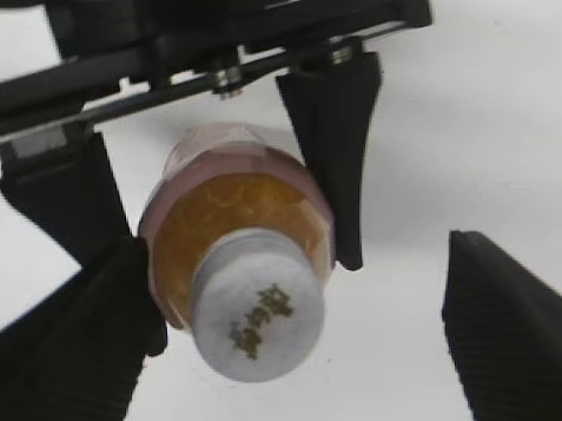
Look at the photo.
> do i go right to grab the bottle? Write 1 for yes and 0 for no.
0
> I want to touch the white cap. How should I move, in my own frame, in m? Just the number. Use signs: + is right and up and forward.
-0.010, -0.005, +0.001
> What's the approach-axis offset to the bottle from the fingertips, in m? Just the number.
0.036
